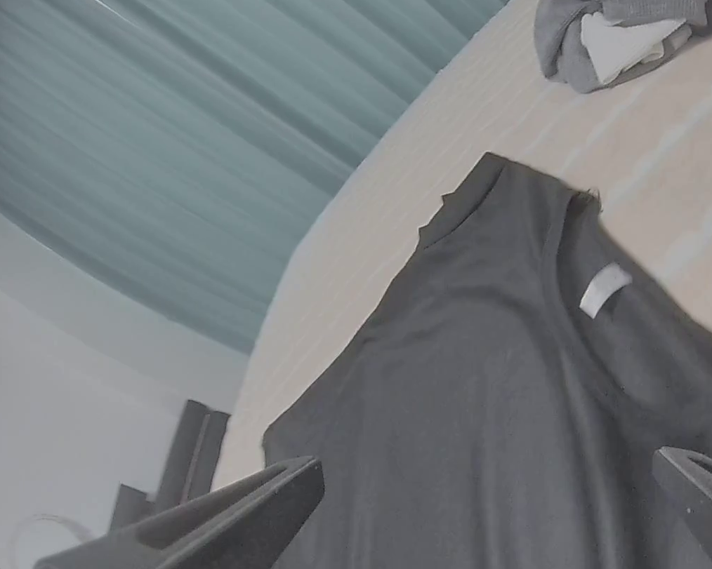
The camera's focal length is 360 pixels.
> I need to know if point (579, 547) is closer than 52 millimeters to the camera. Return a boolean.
False
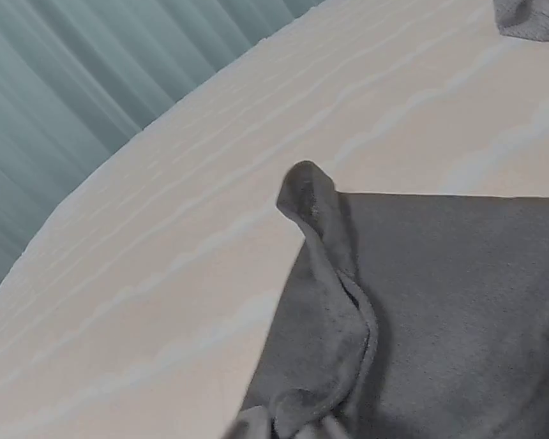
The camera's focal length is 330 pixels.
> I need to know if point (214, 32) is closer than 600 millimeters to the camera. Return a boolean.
False
